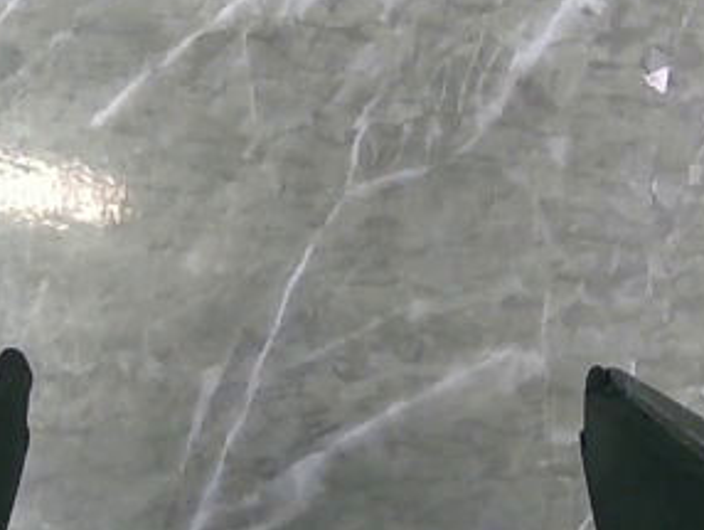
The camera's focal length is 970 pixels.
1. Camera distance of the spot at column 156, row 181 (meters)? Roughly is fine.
0.30 meters, roughly.
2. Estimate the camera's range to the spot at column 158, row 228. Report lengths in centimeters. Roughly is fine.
Around 30 centimeters.
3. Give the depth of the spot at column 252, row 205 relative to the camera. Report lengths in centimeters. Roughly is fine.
Roughly 31 centimeters.
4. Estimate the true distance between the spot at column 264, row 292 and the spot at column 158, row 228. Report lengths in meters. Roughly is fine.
Straight line: 0.04 meters.
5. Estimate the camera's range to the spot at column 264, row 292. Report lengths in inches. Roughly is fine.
Somewhere near 12 inches.
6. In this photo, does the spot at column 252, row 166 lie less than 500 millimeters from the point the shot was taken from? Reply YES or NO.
YES
